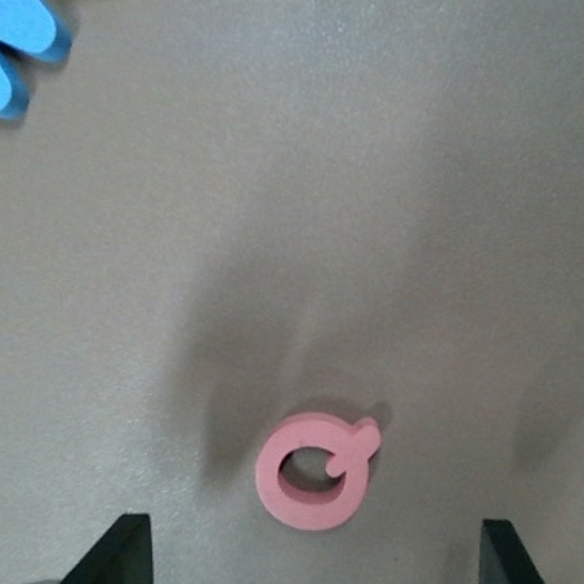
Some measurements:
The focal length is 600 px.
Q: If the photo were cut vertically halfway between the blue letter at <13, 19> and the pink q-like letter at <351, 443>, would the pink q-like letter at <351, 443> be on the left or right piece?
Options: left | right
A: right
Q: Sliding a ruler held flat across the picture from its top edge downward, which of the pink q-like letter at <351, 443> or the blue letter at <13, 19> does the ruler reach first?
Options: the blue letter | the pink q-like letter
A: the blue letter
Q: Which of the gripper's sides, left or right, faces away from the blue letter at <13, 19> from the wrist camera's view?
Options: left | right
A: right
